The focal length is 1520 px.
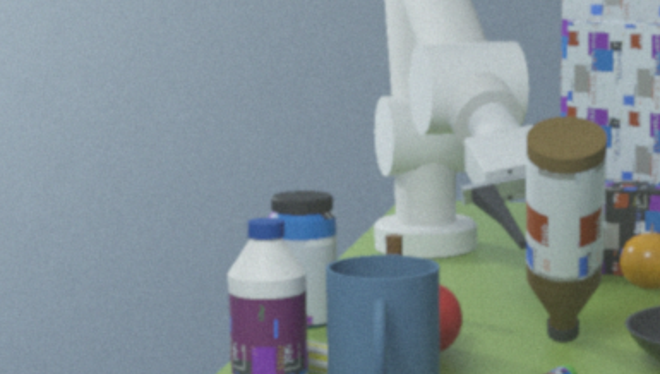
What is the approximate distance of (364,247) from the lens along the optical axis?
6.036 ft

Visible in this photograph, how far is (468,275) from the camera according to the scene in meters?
1.680

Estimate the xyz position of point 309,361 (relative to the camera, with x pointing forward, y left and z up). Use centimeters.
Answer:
(130.5, 1.8, -15.0)

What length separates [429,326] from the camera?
3.939 feet

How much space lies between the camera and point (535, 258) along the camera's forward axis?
1.332 metres

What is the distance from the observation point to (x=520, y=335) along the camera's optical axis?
142.3 centimetres

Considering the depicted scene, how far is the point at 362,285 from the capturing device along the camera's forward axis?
1181mm

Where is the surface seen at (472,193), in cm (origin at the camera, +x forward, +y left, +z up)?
(140.8, -13.2, -0.6)

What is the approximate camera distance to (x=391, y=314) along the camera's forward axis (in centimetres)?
118.1

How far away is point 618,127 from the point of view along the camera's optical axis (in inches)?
68.47

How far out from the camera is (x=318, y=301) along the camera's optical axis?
4.767 ft
